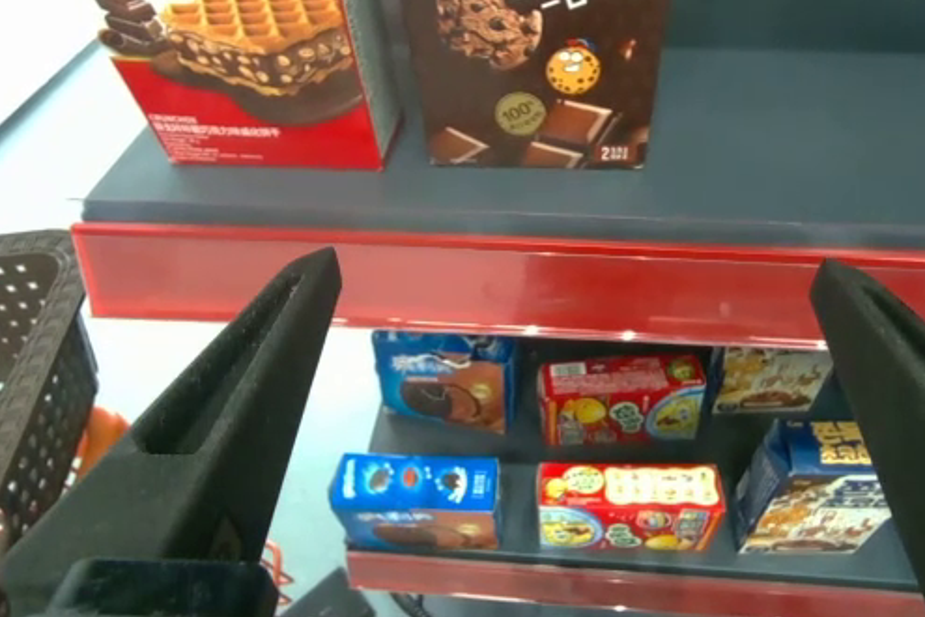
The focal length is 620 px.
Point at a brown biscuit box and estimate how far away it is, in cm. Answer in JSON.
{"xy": [537, 38], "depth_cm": 21.3}
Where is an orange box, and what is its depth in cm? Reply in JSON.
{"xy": [611, 505], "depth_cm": 49.6}
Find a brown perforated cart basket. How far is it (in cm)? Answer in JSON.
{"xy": [38, 350], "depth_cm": 27.6}
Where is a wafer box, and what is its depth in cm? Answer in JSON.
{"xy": [247, 47], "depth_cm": 22.1}
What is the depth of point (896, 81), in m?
0.289
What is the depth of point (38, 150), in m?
1.882
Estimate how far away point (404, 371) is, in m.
0.603
